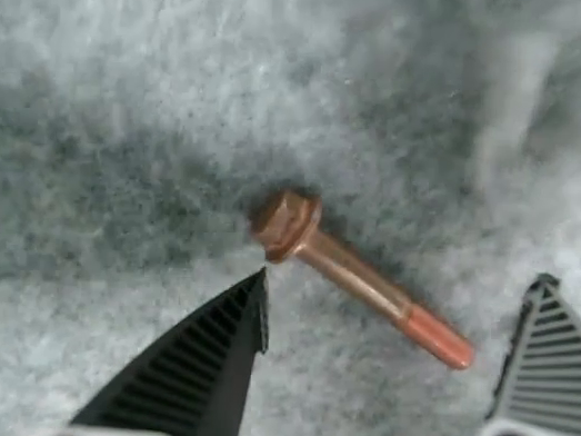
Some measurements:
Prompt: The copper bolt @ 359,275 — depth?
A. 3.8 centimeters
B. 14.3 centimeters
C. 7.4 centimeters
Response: B

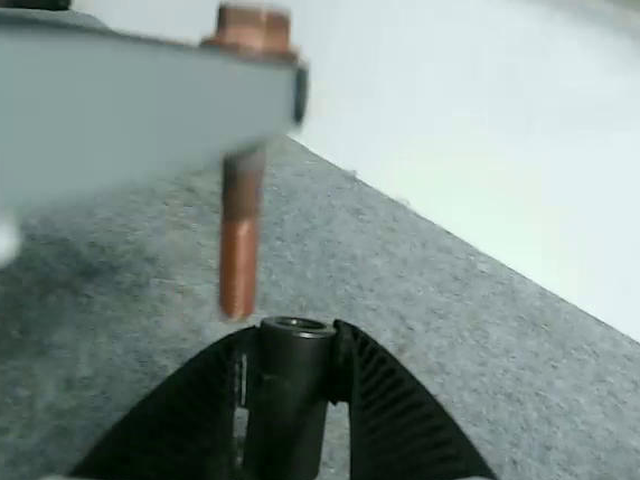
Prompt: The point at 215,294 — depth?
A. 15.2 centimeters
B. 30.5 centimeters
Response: B

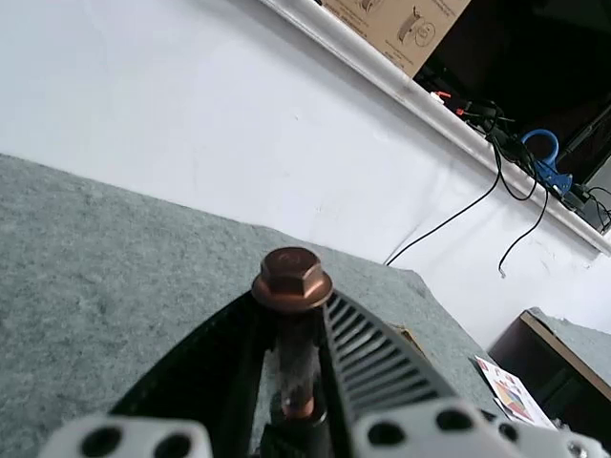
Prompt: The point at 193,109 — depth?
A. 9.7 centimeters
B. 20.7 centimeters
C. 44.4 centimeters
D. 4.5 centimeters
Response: C

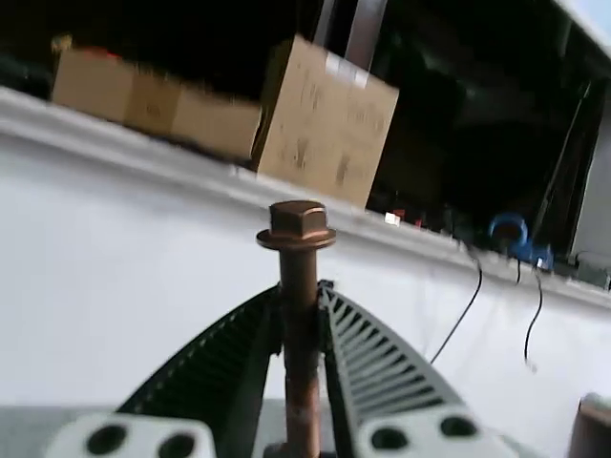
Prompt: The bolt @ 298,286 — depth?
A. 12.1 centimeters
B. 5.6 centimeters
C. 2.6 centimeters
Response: A

